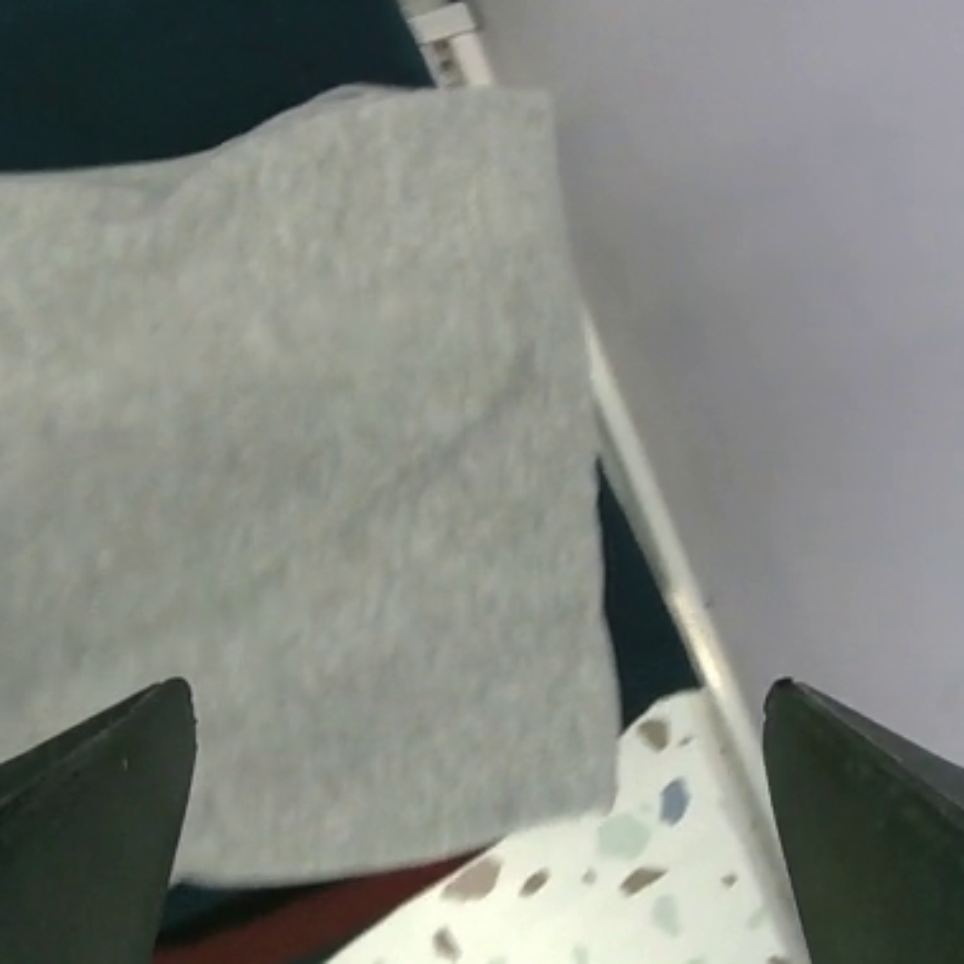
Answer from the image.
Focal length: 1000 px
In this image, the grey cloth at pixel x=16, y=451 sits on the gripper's left.
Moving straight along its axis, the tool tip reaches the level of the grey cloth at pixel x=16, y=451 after 10.0 cm.
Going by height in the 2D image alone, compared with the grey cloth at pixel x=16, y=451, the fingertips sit lower.
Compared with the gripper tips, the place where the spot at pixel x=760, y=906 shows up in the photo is lower.
